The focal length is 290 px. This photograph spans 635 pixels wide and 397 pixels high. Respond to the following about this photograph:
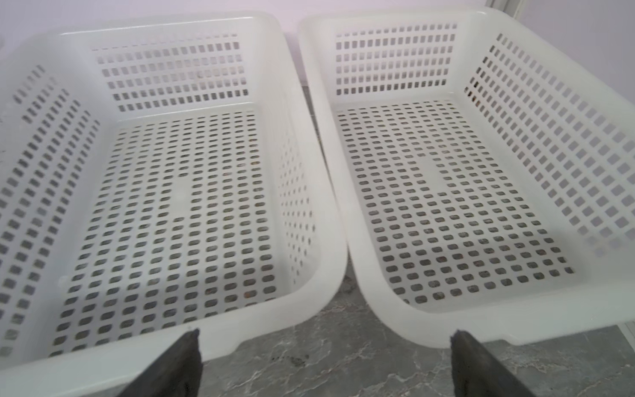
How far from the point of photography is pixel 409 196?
0.987 ft

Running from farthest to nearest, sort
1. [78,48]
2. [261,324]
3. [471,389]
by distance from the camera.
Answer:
1. [78,48]
2. [261,324]
3. [471,389]

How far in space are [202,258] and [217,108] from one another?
0.207 m

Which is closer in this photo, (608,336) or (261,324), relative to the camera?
(261,324)

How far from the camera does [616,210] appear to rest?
233 mm

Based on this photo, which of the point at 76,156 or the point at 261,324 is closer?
the point at 261,324

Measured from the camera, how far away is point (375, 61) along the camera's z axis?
0.371 meters

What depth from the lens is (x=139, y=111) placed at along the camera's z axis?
0.371 metres

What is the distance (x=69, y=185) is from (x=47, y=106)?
2.99 inches

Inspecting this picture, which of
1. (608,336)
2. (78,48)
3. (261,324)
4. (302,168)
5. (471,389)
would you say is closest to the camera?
(471,389)

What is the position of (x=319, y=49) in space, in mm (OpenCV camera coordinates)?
(3, -171, 343)

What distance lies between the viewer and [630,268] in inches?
8.73

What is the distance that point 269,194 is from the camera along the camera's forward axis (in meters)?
0.300

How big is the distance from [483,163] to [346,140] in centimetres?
16.2

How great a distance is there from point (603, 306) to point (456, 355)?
0.117m

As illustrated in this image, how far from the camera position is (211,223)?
28.7 centimetres

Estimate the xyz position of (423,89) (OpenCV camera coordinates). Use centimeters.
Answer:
(15.3, -14.6, 40.1)

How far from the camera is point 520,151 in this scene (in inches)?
12.30

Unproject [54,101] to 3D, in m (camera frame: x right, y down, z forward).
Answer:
(-0.268, -0.093, 0.297)

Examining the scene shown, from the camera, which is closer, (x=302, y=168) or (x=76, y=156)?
(x=302, y=168)

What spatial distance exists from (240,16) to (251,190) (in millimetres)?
198

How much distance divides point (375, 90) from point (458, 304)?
27.4cm

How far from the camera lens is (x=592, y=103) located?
0.248m
